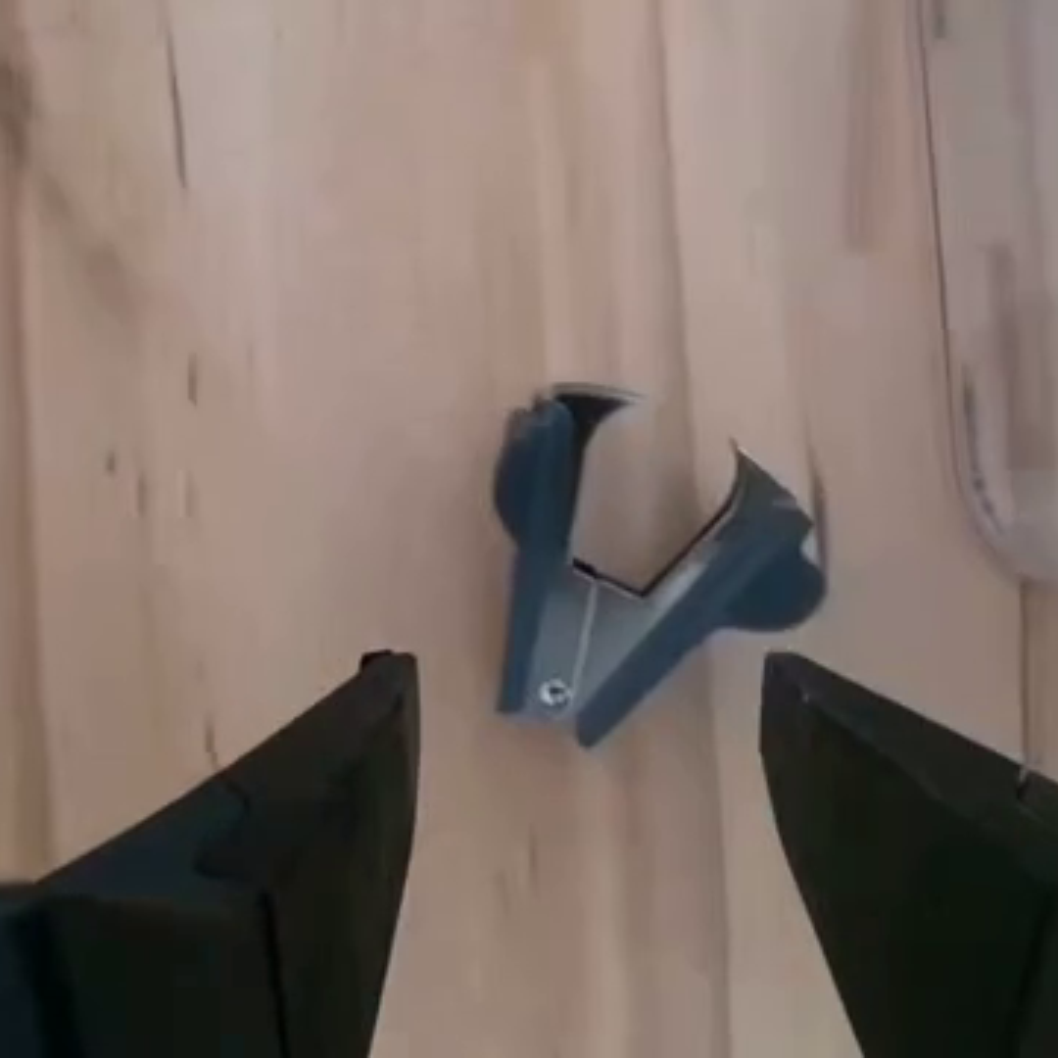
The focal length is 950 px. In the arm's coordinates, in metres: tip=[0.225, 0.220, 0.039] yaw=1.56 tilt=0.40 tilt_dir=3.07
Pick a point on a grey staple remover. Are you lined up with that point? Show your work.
Grey staple remover: at (627, 627)
Going straight down, the gripper lands at: (568, 672)
Error right in the image: about 0.010 m
Error up in the image: about 0.007 m
Image right, in the arm's axes = (cos(yaw), sin(yaw)) = (cos(1.56), sin(1.56)) = (0.011, 1.000)
Image up, in the arm's axes = (-sin(yaw), cos(yaw)) = (-1.000, 0.011)
Move = error right * image right + error up * image up = 0.010 * (0.011, 1.000) + 0.007 * (-1.000, 0.011) = (-0.007, 0.010) m
New position = tip + move = (0.225, 0.220) + (-0.007, 0.010) = (0.218, 0.230) m
Distance to move = sqrt((-0.007)^2 + 0.010^2) = 0.012 m
Lined up (within 0.02 m)? 0.012 < 0.02, so yes
